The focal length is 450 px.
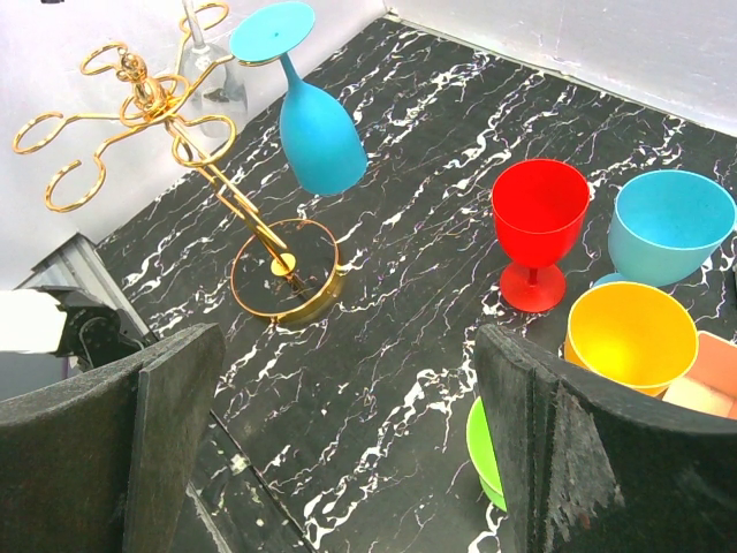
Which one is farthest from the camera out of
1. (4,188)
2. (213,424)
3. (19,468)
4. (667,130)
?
(4,188)

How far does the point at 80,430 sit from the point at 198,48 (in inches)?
16.75

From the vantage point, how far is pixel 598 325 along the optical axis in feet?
1.224

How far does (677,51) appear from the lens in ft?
1.901

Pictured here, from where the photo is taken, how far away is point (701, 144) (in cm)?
57.6

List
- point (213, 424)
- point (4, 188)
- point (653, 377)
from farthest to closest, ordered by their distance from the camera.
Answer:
point (4, 188) > point (213, 424) > point (653, 377)

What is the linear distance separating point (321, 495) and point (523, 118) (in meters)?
0.580

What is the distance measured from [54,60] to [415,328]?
617 millimetres

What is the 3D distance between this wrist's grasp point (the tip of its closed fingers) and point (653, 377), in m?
0.316

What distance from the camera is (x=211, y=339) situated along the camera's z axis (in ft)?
0.463

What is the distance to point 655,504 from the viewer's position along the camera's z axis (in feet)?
0.202

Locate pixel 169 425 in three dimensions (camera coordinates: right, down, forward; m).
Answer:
(-0.049, 0.035, 0.110)

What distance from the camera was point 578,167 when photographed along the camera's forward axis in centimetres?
60.3

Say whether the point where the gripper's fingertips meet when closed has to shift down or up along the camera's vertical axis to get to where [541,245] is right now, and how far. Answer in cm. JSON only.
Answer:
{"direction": "up", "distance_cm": 4.7}

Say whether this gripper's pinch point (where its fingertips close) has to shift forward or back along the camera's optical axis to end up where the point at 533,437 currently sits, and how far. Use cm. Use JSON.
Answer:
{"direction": "back", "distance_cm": 4.8}

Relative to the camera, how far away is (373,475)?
1.539 ft

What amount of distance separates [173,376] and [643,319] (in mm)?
360

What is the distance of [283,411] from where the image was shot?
0.529 meters

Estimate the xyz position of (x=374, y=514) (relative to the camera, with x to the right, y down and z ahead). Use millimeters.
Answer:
(6, 233, 450)

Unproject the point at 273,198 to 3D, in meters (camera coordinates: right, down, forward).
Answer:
(-0.150, -0.129, 0.711)

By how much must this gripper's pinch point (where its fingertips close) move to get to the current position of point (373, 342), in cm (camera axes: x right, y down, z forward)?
(1.3, 5.8, 39.6)

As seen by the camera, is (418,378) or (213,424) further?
(213,424)

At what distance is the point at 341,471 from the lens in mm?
479

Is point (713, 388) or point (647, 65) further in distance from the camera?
point (647, 65)

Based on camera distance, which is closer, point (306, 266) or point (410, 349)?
point (410, 349)

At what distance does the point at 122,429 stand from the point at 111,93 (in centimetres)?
76.4

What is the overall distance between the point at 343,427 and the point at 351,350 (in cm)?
9.1
